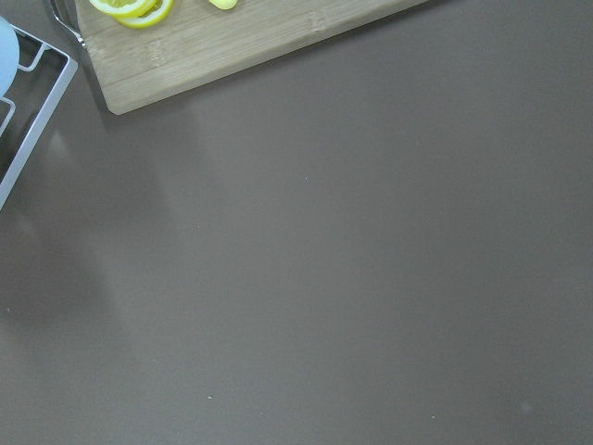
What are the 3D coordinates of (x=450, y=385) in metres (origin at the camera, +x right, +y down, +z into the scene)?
(0.129, 0.135, 0.362)

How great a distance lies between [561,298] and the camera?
1.192ft

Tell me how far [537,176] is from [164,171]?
317mm

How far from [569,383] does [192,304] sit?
325 mm

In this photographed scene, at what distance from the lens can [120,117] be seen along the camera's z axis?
369 millimetres

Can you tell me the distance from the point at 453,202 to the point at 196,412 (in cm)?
28.0

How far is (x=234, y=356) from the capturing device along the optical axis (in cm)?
36.4

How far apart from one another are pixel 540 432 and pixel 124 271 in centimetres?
37.7

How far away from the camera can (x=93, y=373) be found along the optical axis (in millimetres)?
365

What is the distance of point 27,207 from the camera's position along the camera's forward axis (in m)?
0.368

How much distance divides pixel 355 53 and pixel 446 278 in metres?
0.207

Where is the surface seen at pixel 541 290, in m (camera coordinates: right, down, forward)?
(0.207, 0.055, 0.363)

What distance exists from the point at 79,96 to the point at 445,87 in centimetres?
31.3

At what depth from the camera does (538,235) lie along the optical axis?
1.195 ft

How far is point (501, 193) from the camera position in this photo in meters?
0.365

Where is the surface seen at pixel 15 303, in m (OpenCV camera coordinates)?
(-0.240, 0.067, 0.367)

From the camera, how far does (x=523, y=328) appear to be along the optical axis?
0.363 metres

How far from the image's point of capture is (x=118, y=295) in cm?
36.6
